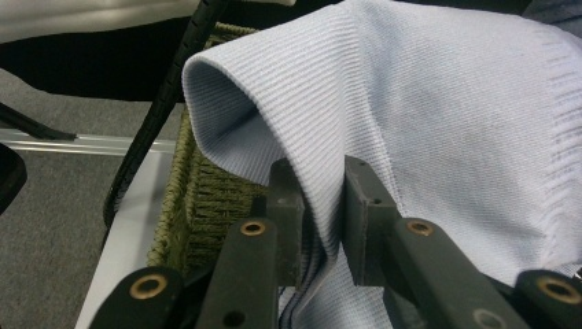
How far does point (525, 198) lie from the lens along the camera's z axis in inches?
5.05

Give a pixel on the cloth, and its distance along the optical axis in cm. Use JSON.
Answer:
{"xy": [427, 115], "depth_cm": 12.6}

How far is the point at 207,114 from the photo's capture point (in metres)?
0.108

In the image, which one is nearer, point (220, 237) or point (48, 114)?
point (220, 237)

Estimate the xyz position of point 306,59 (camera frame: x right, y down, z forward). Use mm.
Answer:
(5, -32, 90)

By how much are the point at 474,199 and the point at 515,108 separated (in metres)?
0.043

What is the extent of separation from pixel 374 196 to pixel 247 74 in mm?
47

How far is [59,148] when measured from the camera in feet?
3.433

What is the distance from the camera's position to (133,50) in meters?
0.888

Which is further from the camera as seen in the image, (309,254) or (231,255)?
(309,254)

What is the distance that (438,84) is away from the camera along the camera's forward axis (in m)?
0.125

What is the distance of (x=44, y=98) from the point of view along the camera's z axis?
118.3 centimetres

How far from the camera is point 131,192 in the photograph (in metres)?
0.266

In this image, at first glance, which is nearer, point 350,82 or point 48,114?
point 350,82

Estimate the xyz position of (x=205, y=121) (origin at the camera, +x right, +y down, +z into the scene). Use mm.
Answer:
(-31, -16, 110)

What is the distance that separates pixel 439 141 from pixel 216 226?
193 millimetres

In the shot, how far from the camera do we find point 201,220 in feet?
0.846

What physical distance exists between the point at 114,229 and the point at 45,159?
104.1 centimetres
